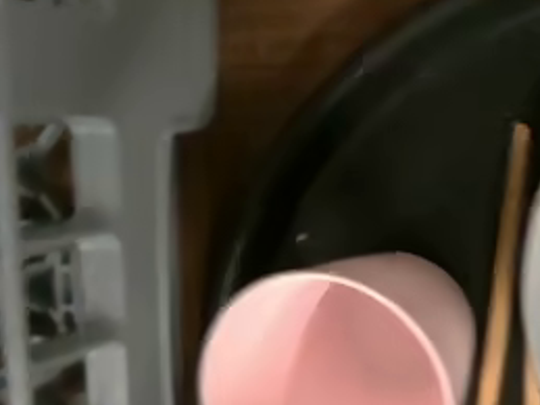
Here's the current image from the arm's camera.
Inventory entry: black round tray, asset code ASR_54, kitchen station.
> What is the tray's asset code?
The tray's asset code is ASR_54.
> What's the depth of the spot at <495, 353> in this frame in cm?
23.9
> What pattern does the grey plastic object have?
It has a lattice of openings separated by bars.
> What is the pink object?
The pink object is a cup lying on its side.
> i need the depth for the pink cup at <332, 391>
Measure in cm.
24.1
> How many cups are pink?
Just one.
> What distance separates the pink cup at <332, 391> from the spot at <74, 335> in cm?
9.3
